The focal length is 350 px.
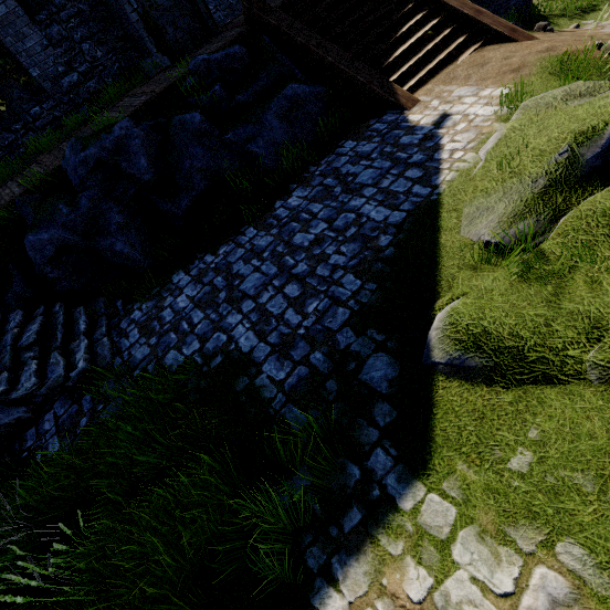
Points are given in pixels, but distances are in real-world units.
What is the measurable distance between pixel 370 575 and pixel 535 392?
6.48 ft

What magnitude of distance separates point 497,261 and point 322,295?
7.12 ft

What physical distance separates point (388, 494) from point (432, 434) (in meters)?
0.64

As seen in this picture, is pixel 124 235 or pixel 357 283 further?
pixel 124 235

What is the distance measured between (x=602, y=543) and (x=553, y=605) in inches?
19.6

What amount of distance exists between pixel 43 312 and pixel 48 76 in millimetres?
8494

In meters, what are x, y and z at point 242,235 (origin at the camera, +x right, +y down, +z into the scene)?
(-1.18, -1.29, 6.81)

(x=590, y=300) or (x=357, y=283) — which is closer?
(x=590, y=300)

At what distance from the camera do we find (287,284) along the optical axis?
531 cm

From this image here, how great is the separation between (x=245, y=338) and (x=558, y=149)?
4.38 meters

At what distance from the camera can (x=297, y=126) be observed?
306 inches

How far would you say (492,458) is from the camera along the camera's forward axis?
2.71 meters

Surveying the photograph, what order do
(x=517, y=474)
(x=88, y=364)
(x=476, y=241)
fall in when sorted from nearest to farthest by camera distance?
1. (x=517, y=474)
2. (x=476, y=241)
3. (x=88, y=364)

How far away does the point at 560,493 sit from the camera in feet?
7.76

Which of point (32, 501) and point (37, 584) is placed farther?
point (32, 501)

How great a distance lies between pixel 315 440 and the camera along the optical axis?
3.52 metres

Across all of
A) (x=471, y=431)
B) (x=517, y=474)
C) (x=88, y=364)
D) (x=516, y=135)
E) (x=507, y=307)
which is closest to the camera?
(x=517, y=474)

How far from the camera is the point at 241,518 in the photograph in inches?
125

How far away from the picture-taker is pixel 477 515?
8.21 feet

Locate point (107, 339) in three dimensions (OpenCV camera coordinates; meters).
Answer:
(-3.40, 0.62, 6.17)

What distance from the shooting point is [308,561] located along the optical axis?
281cm

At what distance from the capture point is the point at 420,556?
8.19ft

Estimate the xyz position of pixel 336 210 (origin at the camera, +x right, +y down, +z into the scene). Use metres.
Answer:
(0.53, -1.57, 6.01)
